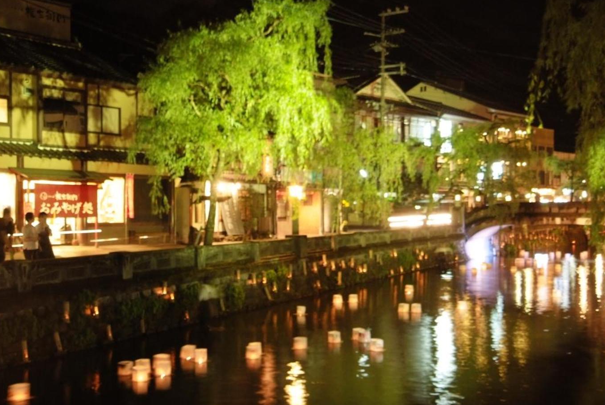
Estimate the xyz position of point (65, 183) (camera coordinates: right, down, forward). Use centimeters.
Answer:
(-836, -67, 2398)

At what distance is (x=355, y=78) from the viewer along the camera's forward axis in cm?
4843

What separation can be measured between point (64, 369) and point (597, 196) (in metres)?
11.3

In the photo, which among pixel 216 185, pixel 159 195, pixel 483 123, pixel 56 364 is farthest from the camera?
pixel 483 123

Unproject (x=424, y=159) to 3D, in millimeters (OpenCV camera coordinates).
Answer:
(6755, -2406, 39413)

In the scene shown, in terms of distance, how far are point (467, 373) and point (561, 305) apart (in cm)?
1197

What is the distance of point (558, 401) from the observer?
1304 centimetres

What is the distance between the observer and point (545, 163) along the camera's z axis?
50.3 meters

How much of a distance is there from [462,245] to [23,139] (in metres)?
27.6

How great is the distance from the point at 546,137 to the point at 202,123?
5689 centimetres

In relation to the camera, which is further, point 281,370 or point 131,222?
point 131,222

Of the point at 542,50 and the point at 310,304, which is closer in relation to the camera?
the point at 542,50

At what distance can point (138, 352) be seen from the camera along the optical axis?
52.2ft

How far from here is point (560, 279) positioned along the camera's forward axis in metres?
34.2

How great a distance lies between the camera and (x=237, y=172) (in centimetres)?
2880

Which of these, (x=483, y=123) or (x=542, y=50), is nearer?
(x=542, y=50)

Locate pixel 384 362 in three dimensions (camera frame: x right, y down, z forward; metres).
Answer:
(1.84, 3.64, 15.88)

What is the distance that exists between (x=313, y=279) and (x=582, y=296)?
10710 mm

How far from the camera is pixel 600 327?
69.1 feet

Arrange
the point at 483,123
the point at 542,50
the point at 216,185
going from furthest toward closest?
the point at 483,123
the point at 216,185
the point at 542,50

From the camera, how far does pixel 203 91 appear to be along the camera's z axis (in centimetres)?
2156

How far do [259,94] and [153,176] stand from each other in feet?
19.6

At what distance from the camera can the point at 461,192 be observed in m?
43.3
